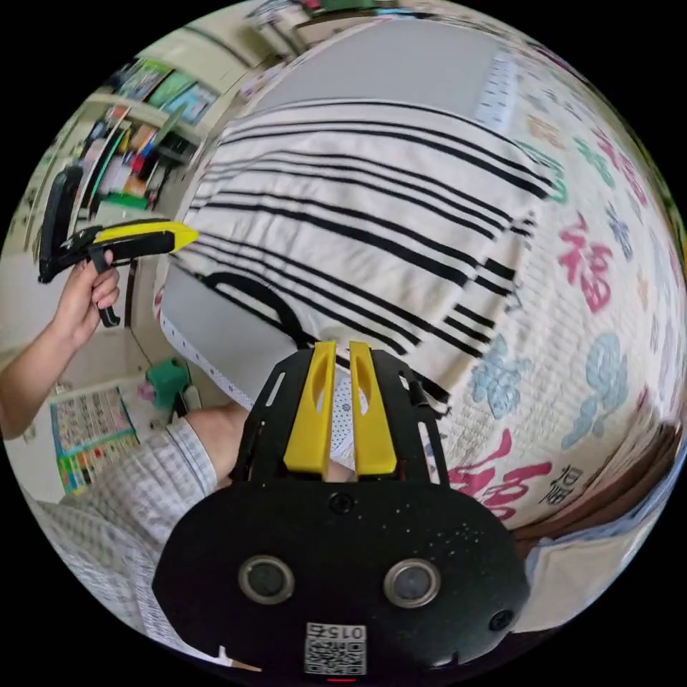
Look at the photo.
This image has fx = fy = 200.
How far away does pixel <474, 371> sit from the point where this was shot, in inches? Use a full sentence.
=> Pixel <474, 371> is at a depth of 7.0 inches.
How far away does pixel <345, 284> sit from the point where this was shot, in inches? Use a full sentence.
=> Pixel <345, 284> is at a depth of 7.5 inches.
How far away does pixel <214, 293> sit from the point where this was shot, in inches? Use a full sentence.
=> Pixel <214, 293> is at a depth of 9.5 inches.
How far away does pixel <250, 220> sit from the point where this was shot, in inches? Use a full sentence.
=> Pixel <250, 220> is at a depth of 8.3 inches.
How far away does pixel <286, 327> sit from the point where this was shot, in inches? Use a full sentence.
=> Pixel <286, 327> is at a depth of 8.4 inches.
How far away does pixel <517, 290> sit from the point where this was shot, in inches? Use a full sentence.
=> Pixel <517, 290> is at a depth of 5.9 inches.
